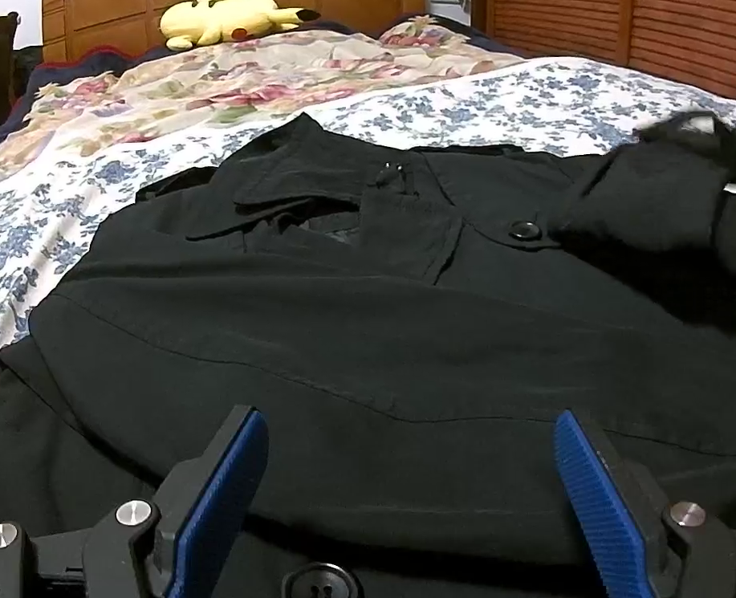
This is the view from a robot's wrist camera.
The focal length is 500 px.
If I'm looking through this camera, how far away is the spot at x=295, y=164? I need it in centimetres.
42.6 cm.
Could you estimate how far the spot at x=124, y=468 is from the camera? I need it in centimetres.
17.0 cm.
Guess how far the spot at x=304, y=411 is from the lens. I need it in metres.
0.189 m.
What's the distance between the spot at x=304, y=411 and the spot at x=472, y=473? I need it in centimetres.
6.9 cm.
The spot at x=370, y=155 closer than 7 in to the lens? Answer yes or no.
No.
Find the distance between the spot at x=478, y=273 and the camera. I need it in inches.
11.4 in.
